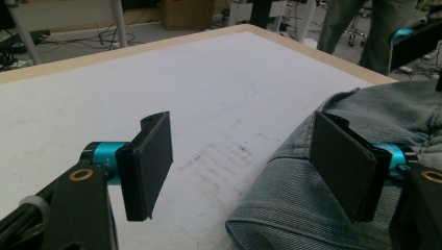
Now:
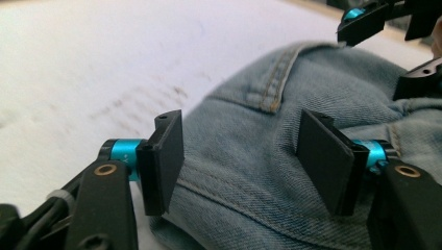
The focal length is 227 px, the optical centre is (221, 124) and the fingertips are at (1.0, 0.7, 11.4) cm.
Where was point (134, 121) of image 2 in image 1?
[213, 175]
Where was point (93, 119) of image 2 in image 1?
[181, 170]
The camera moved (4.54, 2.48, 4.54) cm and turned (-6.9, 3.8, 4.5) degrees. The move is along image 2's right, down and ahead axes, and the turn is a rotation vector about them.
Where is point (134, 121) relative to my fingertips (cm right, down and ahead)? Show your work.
Same point in image 1: (213, 175)
Lens distortion: small
Corrected for the turn = (213, 175) rotated by (6.9, -3.8, -4.5) degrees = (201, 148)
Shift in x = 201 − 134 = 67 px
Pixels from centre = 201 − 221 = -20 px
Depth = (focal length × move right − pixels from centre × move ahead) ÷ shift = (227 × 4.54 − (-20) × 4.54) ÷ 67 = (1030.58 − (-90.8)) ÷ 67 = 1121.38 ÷ 67 = 16.7 cm
Right of the camera = (x − centre x) × depth ÷ focal length = (134 − 221) × 16.7 ÷ 227 = -6.4 cm
Down from the camera = (y − centre y) × depth ÷ focal length = (121 − 124) × 16.7 ÷ 227 = -0.2 cm
Offset = (right, down, depth) − fingertips = (-6.4, -0.2, 16.7) − (1.0, 0.7, 11.4) = (-7.4, -0.9, 5.3) cm
Between the fingers? no
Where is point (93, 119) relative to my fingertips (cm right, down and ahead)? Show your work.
Same point in image 1: (181, 170)
Lens distortion: small
Corrected for the turn = (181, 170) rotated by (6.9, -3.8, -4.5) degrees = (169, 146)
Shift in x = 169 − 93 = 76 px
Pixels from centre = 169 − 221 = -52 px
Depth = (focal length × move right − pixels from centre × move ahead) ÷ shift = (227 × 4.54 − (-52) × 4.54) ÷ 76 = (1030.58 − (-236.08)) ÷ 76 = 1266.66 ÷ 76 = 16.7 cm
Right of the camera = (x − centre x) × depth ÷ focal length = (93 − 221) × 16.7 ÷ 227 = -9.4 cm
Down from the camera = (y − centre y) × depth ÷ focal length = (119 − 124) × 16.7 ÷ 227 = -0.4 cm
Offset = (right, down, depth) − fingertips = (-9.4, -0.4, 16.7) − (1.0, 0.7, 11.4) = (-10.4, -1.1, 5.3) cm
Between the fingers? no
